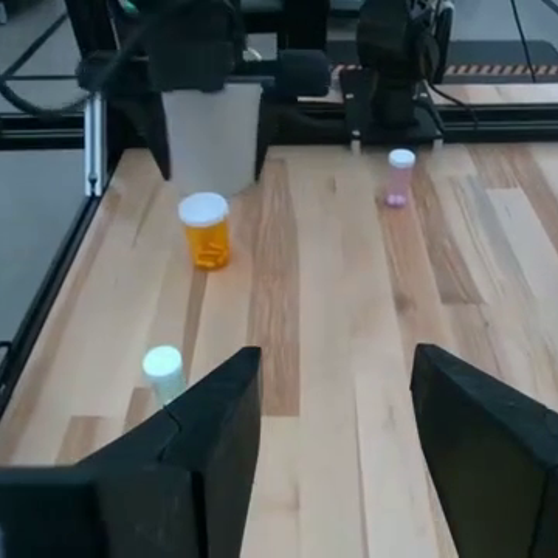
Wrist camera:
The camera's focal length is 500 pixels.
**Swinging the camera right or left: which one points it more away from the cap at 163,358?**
Right.

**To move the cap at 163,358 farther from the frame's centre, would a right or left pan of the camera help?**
Right.

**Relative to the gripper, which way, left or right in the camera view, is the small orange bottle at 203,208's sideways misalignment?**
Left.

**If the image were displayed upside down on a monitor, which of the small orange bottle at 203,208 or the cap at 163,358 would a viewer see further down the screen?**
The small orange bottle.

